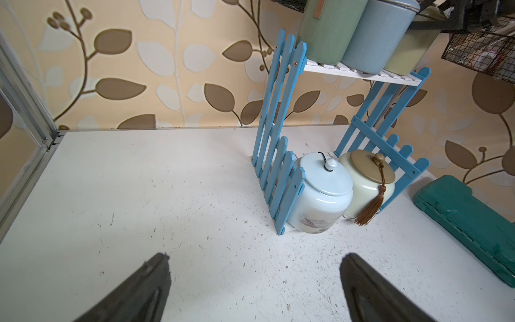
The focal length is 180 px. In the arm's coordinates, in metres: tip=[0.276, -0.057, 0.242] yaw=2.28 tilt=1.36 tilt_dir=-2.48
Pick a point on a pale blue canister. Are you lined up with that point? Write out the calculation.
Pale blue canister: at (387, 17)
Where the gripper would land if lowered vertically: below the picture
Gap right in the picture ≈ 0.164 m
Gap up in the picture ≈ 0.269 m
Picture right, in the arm's axes = (cos(yaw), sin(yaw)) = (cos(2.28), sin(2.28)) = (-0.651, 0.759)
Picture up, in the arm's axes = (-sin(yaw), cos(yaw)) = (-0.759, -0.651)
Move = gap right × picture right + gap up × picture up = 0.164 × (-0.651, 0.759) + 0.269 × (-0.759, -0.651) = (-0.311, -0.051) m
Target = tip + move = (0.276, -0.057) + (-0.311, -0.051) = (-0.035, -0.108) m
Length of the move = √((-0.311)² + (-0.051)²) = 0.315 m
Lined up (within 0.02 m)? 0.315 ≥ 0.02, so no
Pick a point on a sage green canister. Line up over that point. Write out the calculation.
Sage green canister: at (331, 17)
Where the gripper would land if lowered vertically: below the picture
Gap right in the picture ≈ 0.081 m
Gap up in the picture ≈ 0.251 m
Picture right, in the arm's axes = (cos(yaw), sin(yaw)) = (cos(2.28), sin(2.28)) = (-0.651, 0.759)
Picture up, in the arm's axes = (-sin(yaw), cos(yaw)) = (-0.759, -0.651)
Move = gap right × picture right + gap up × picture up = 0.081 × (-0.651, 0.759) + 0.251 × (-0.759, -0.651) = (-0.243, -0.102) m
Target = tip + move = (0.276, -0.057) + (-0.243, -0.102) = (0.033, -0.159) m
Length of the move = √((-0.243)² + (-0.102)²) = 0.264 m
Lined up before the move (within 0.02 m)? 0.264 ≥ 0.02, so no
